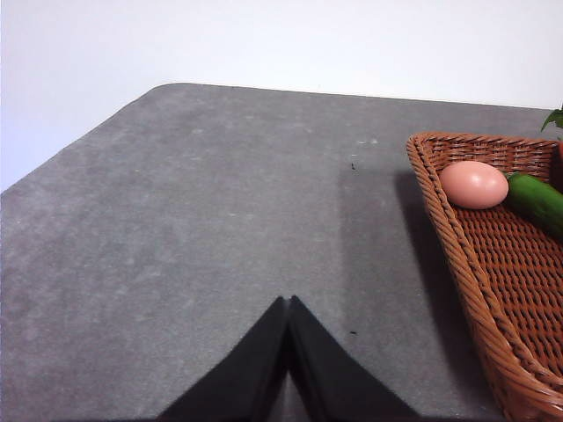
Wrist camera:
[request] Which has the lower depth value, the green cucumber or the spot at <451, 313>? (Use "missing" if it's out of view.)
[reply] spot at <451, 313>
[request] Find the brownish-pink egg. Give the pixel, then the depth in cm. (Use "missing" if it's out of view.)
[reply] <474, 185>, 35.7 centimetres
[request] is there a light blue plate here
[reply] No.
